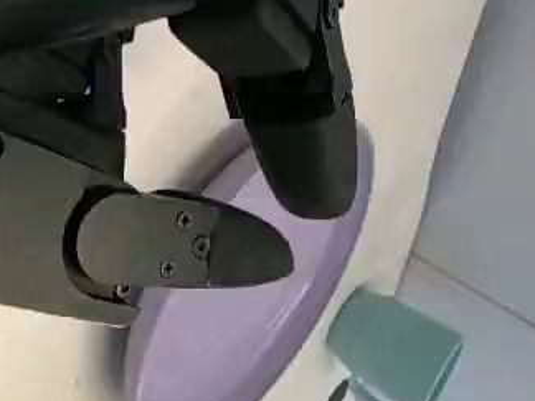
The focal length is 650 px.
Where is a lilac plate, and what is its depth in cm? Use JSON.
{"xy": [236, 327], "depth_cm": 37.3}
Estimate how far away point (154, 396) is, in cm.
32.1
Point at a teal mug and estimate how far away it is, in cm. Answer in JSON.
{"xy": [393, 358], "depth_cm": 50.3}
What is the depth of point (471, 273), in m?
0.600
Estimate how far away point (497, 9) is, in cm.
51.3
